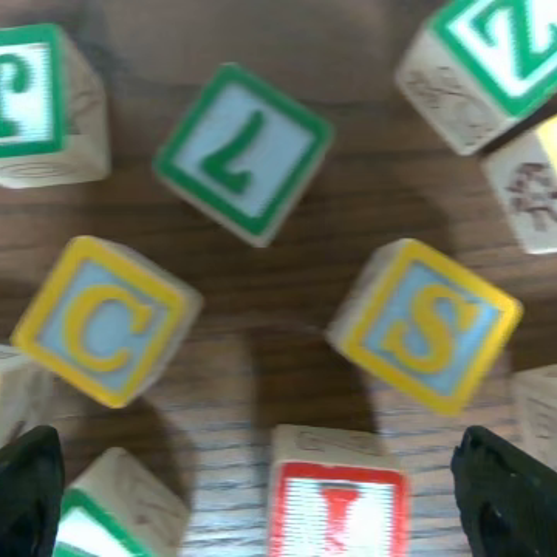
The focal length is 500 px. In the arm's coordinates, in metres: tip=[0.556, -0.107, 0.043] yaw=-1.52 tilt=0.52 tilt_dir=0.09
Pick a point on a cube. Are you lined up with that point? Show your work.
Cube: at (424, 322)
Going straight down, the gripper lands at: (253, 410)
Offset right in the image ~ 0.038 m
Offset up in the image ~ 0.026 m
Image right, in the arm's axes = (cos(yaw), sin(yaw)) = (cos(-1.52), sin(-1.52)) = (0.051, -0.999)
Image up, in the arm's axes = (-sin(yaw), cos(yaw)) = (0.999, 0.051)
Move = offset right * image right + offset up * image up = 0.038 * (0.051, -0.999) + 0.026 * (0.999, 0.051) = (0.028, -0.037) m
New position = tip + move = (0.556, -0.107) + (0.028, -0.037) = (0.584, -0.144) m
Distance to move = sqrt(0.028**2 + (-0.037)**2) = 0.046 m
Lined up (within 0.02 m)? 0.046 >= 0.02, so no
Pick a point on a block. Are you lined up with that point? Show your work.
Block: at (242, 155)
Going straight down, the gripper lands at: (253, 410)
Offset right in the image ~ -0.003 m
Offset up in the image ~ 0.062 m
Image right, in the arm's axes = (cos(yaw), sin(yaw)) = (cos(-1.52), sin(-1.52)) = (0.051, -0.999)
Image up, in the arm's axes = (-sin(yaw), cos(yaw)) = (0.999, 0.051)
Move = offset right * image right + offset up * image up = -0.003 * (0.051, -0.999) + 0.062 * (0.999, 0.051) = (0.062, 0.006) m
New position = tip + move = (0.556, -0.107) + (0.062, 0.006) = (0.618, -0.101) m
Distance to move = sqrt(0.062**2 + 0.006**2) = 0.062 m
Lined up (within 0.02 m)? 0.062 >= 0.02, so no
